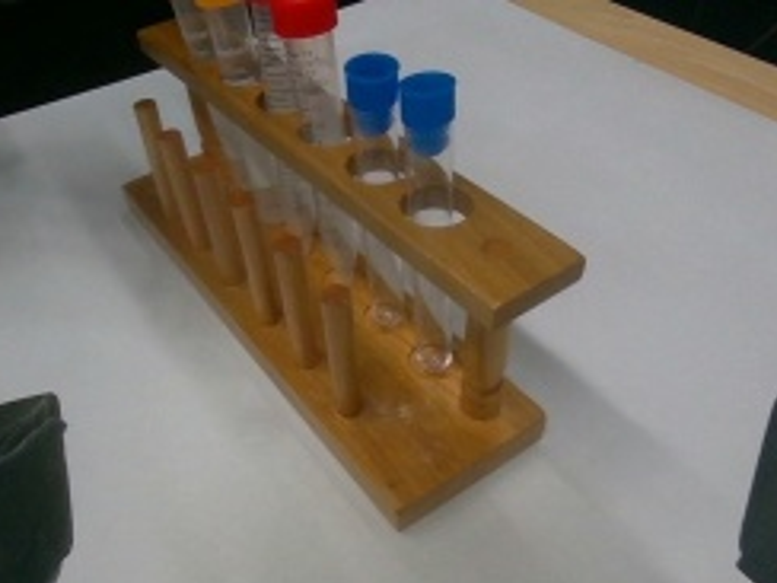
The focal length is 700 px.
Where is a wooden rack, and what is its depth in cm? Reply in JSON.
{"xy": [421, 431], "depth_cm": 24.6}
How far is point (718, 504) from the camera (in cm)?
23.4
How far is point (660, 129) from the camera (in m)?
0.39
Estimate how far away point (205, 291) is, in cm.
31.2
